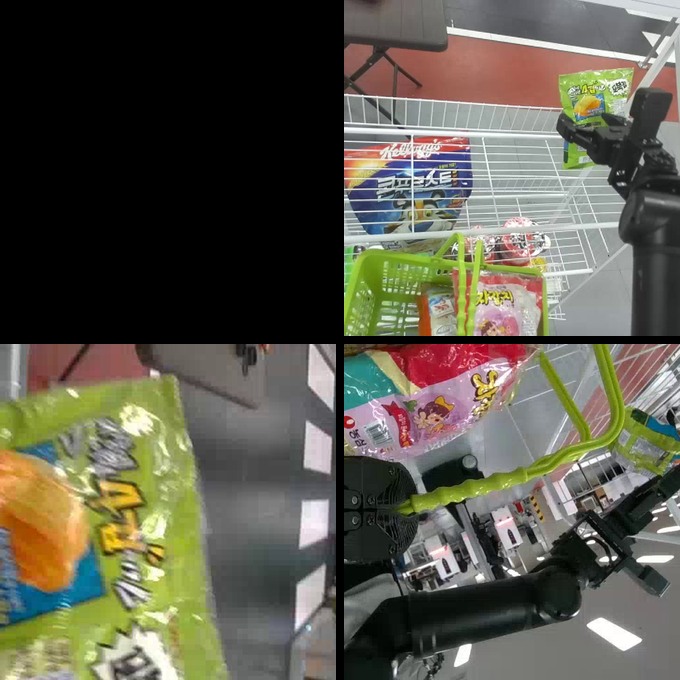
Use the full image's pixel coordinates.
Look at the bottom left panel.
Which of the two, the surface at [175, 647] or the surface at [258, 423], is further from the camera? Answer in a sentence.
In this photo, of the surface at [175, 647] and the surface at [258, 423], the more distant one is the surface at [258, 423].
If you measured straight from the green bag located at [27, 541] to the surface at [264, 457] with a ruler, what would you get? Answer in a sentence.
distance from the green bag located at [27, 541] to the surface at [264, 457] is roughly 434 cm
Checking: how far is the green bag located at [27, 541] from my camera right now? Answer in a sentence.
From the viewpoint of this photo, the green bag located at [27, 541] is 20 cm away.
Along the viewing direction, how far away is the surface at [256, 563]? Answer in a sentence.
The z-distance from the camera to the surface at [256, 563] is 443 cm.
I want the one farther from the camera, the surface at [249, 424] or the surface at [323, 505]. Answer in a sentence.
Of the surface at [249, 424] and the surface at [323, 505], the more remote from the camera is the surface at [323, 505].
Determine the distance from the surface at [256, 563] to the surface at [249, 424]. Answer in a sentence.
The surface at [249, 424] lies at a distance from the surface at [256, 563] of about 119 cm.
